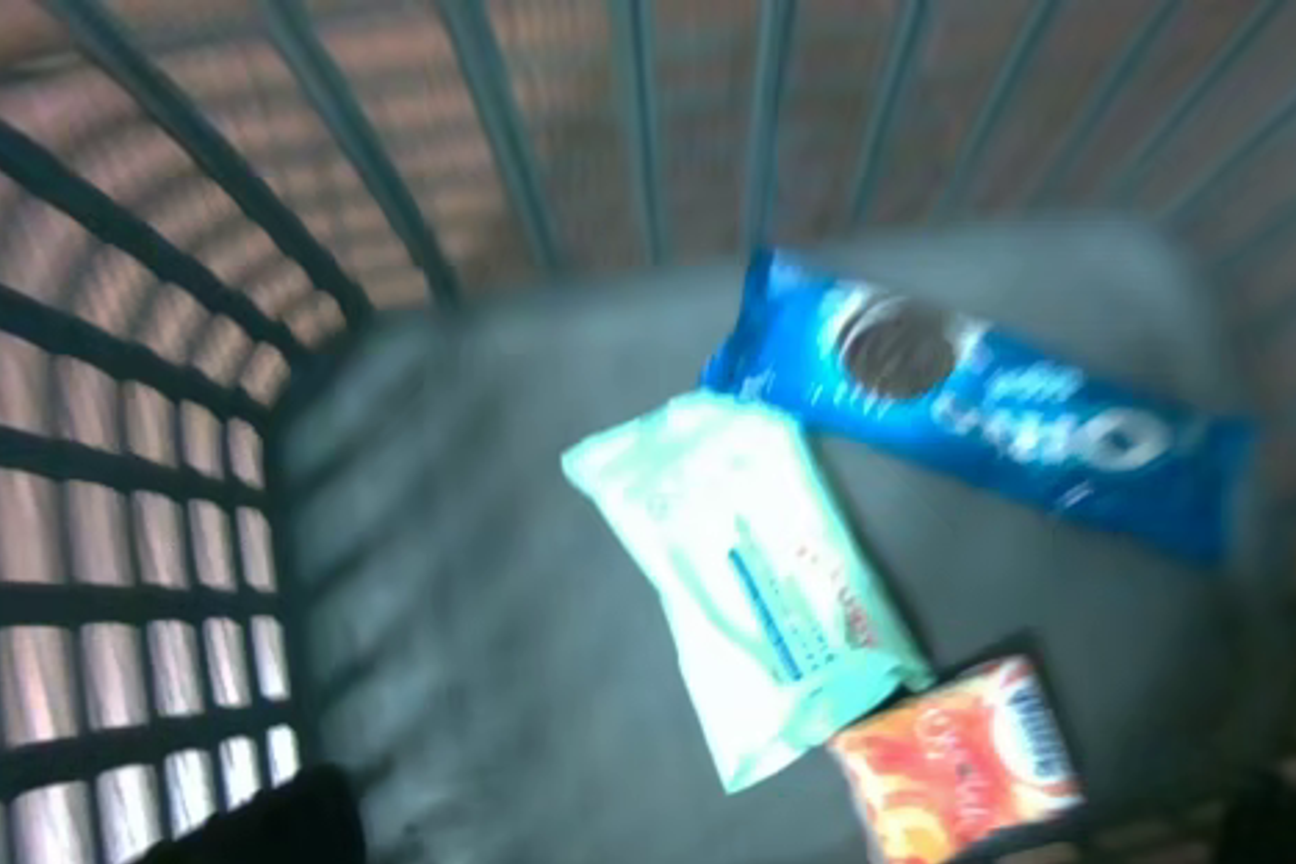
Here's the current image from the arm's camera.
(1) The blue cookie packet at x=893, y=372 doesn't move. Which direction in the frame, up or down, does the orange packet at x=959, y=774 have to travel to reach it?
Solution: Up
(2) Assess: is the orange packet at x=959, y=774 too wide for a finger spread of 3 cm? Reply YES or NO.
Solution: YES
